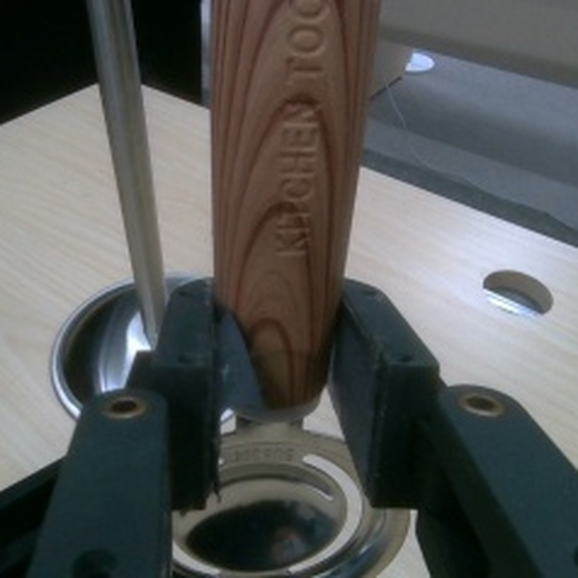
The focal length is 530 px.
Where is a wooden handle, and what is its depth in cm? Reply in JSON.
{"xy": [292, 40], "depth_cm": 7.4}
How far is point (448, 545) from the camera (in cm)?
6.8
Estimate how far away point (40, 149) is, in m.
0.551
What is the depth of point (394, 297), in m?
0.397
